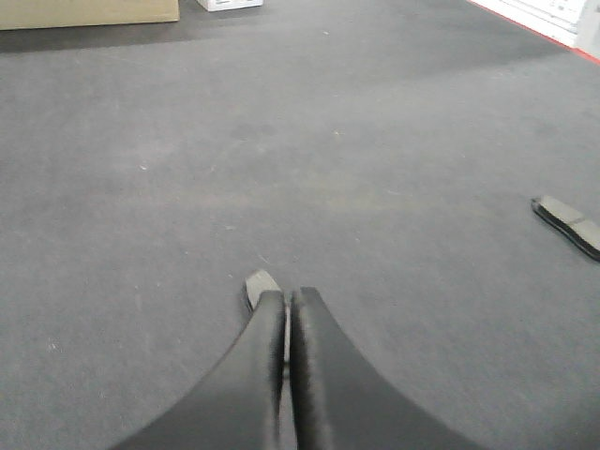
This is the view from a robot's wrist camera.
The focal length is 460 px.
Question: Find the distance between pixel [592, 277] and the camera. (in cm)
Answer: approx. 47.4 cm

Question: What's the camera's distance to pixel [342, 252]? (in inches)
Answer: approx. 19.2 in

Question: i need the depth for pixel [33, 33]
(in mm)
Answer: approx. 932 mm

